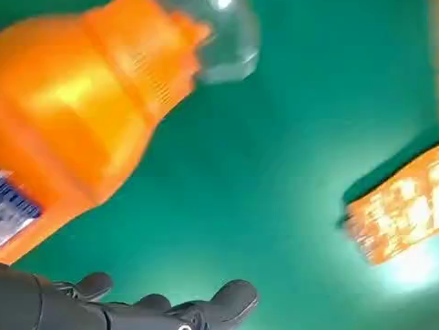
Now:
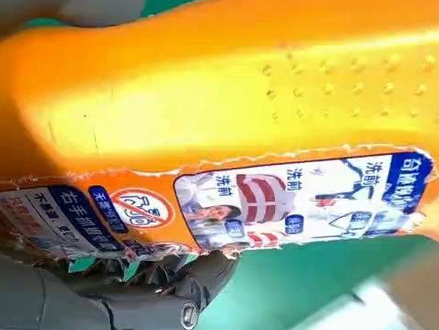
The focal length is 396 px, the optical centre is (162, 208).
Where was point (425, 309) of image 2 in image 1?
out of view
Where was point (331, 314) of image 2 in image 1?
out of view
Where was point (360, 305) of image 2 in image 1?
out of view
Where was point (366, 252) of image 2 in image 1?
out of view
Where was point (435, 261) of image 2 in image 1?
out of view
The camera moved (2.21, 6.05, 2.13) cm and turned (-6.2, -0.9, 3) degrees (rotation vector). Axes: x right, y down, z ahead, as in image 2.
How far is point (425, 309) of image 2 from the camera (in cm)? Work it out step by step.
Match in image 1: out of view, so can't triangulate
Depth ≈ 61.2 cm
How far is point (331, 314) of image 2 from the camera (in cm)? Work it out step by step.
Match in image 1: out of view, so can't triangulate
Depth ≈ 66.1 cm
